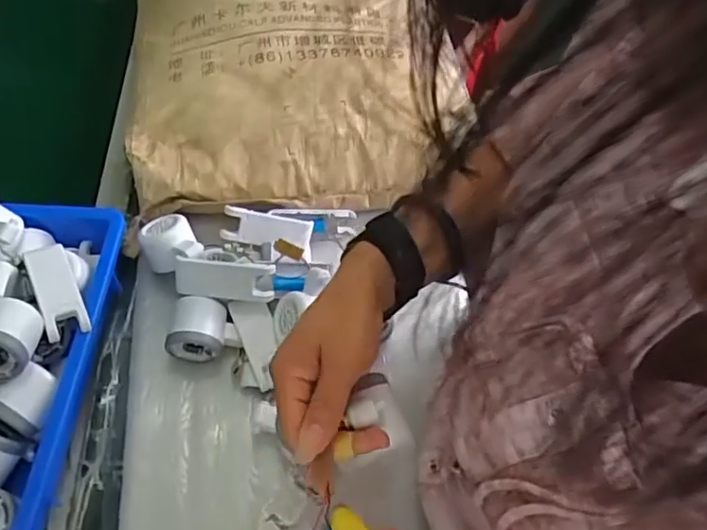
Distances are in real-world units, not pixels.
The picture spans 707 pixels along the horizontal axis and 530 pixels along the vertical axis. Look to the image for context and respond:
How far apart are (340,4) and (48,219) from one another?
1.531 ft

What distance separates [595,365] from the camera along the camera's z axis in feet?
0.899

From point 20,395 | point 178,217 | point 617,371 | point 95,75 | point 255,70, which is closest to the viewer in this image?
point 617,371

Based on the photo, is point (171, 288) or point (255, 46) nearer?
point (171, 288)

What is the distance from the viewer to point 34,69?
1.349m

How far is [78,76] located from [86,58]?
11.4cm

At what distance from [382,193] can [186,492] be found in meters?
0.383

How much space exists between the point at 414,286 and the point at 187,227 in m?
0.292

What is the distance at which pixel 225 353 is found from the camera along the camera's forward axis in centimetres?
60.5

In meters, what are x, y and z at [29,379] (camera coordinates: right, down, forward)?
(-0.295, 0.104, 0.502)

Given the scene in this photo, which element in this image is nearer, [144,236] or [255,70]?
[144,236]

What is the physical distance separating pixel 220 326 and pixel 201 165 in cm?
18.3

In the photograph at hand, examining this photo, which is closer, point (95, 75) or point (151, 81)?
point (151, 81)

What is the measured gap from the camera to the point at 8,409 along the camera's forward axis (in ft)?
1.595

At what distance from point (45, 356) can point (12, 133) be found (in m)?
1.363

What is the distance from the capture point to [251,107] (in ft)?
2.149

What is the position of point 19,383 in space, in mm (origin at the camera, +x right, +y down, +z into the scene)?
(-301, 107, 496)

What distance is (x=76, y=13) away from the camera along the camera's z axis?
1.100 metres

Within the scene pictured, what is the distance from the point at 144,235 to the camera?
0.606 meters

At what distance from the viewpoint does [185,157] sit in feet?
2.085

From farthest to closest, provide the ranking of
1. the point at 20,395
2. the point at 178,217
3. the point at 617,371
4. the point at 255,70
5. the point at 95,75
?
the point at 95,75 → the point at 255,70 → the point at 178,217 → the point at 20,395 → the point at 617,371

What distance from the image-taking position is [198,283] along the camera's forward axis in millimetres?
579

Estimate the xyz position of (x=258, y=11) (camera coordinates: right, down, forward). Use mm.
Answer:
(-124, -329, 721)
